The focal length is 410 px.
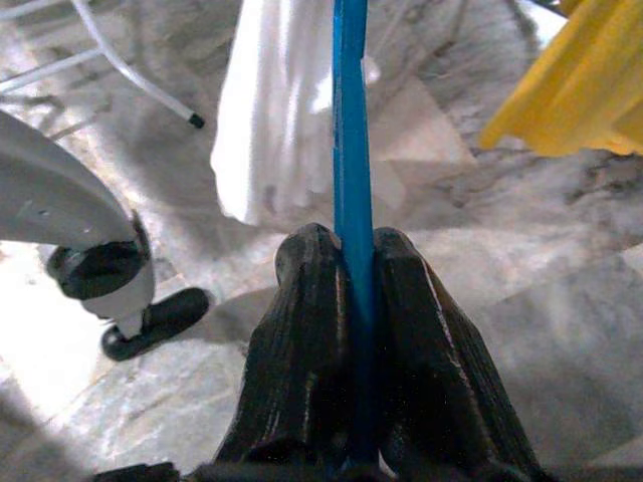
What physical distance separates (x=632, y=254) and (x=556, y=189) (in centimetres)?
20.6

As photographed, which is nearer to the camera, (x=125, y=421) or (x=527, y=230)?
(x=125, y=421)

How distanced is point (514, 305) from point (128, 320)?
2.269 feet

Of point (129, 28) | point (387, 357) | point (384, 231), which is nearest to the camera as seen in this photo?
point (387, 357)

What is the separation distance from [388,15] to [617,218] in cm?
81.7

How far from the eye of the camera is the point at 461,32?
1.17 m

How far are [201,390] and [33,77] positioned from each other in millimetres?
800

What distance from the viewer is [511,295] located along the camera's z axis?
0.80 metres

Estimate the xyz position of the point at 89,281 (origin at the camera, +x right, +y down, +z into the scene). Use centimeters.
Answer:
(-22.3, 4.3, 38.9)

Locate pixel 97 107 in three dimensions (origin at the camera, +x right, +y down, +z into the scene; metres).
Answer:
(-0.513, -0.297, 0.926)

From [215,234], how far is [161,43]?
0.60 metres

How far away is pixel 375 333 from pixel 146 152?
923 mm

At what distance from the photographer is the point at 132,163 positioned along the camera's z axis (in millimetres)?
865

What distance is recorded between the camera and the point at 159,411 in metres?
0.65

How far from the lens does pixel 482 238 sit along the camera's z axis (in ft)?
2.79

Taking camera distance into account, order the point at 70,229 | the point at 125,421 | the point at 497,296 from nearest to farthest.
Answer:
the point at 70,229, the point at 125,421, the point at 497,296

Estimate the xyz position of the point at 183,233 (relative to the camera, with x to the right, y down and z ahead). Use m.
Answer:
(-0.271, -0.008, 0.797)

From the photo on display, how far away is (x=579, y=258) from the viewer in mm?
855

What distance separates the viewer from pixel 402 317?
6.4 centimetres

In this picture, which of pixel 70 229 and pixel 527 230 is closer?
pixel 70 229

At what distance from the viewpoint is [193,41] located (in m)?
1.07

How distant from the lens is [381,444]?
0.220 ft

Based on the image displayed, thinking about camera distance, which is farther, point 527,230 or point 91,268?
point 527,230
